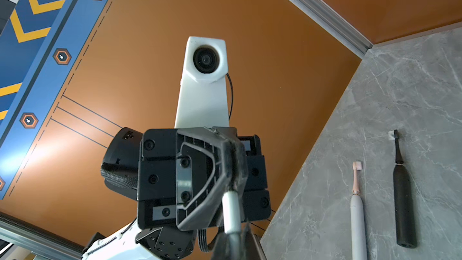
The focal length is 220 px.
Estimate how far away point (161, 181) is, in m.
0.156
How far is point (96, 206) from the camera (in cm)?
68.2
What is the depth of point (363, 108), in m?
0.604
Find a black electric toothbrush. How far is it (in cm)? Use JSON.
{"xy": [403, 202], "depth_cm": 37.6}
